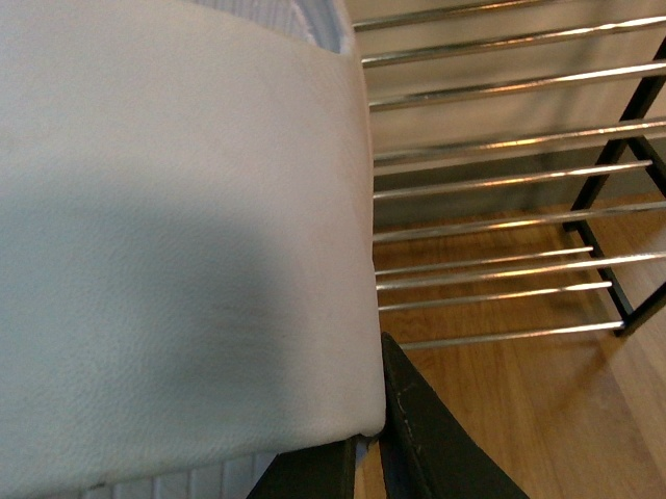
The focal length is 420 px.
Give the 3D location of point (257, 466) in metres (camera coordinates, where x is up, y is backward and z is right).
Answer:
(-0.034, -0.066, -0.012)

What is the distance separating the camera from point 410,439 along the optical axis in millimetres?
66

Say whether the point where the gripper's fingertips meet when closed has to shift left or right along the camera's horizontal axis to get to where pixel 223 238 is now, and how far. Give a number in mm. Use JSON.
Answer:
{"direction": "left", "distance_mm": 25}

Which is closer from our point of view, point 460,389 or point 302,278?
point 302,278

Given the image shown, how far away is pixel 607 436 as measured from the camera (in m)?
0.46

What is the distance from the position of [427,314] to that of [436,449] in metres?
0.53

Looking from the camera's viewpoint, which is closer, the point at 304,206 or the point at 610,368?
the point at 304,206

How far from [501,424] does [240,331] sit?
19.92 inches

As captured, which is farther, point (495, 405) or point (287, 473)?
point (495, 405)

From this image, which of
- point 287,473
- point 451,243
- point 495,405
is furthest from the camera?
point 451,243

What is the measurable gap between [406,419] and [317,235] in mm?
34

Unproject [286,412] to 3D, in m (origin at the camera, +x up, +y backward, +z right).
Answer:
(-0.025, -0.064, -0.007)

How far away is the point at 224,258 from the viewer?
0.208 ft

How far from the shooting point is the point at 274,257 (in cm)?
6.6

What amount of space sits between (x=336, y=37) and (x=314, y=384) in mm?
77

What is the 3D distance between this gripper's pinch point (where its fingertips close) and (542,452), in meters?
0.47

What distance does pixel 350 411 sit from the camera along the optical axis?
0.07m

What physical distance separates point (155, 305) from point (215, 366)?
1.3 centimetres

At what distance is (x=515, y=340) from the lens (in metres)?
0.54

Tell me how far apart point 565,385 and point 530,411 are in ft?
0.19

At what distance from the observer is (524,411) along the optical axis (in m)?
0.49

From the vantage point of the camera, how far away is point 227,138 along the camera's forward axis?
0.221 feet

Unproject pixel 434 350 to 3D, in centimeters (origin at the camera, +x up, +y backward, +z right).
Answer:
(-12.6, -54.2, 13.2)

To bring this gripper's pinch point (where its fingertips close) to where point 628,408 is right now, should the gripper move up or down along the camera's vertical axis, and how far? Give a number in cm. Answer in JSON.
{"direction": "down", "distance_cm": 15.7}

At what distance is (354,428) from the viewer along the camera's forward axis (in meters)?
0.07

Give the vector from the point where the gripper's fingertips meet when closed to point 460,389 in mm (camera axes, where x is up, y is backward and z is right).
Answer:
(-146, -415, 151)

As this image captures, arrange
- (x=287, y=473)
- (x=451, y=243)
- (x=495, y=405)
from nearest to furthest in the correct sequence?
(x=287, y=473)
(x=495, y=405)
(x=451, y=243)
